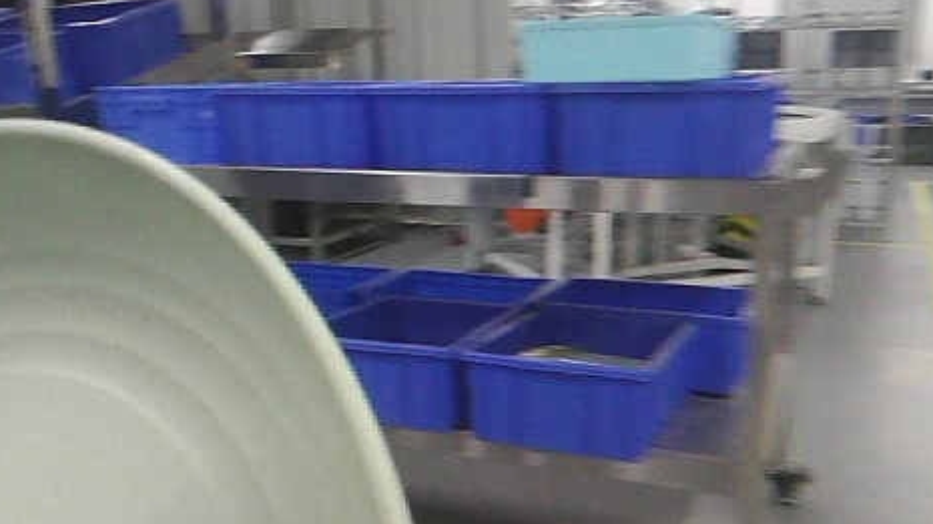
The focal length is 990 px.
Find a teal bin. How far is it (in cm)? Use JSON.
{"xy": [629, 45], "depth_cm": 149.9}
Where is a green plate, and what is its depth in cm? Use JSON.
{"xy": [49, 508], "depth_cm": 15.3}
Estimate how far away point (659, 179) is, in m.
1.479
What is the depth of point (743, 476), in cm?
167.1
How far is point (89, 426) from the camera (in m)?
0.151
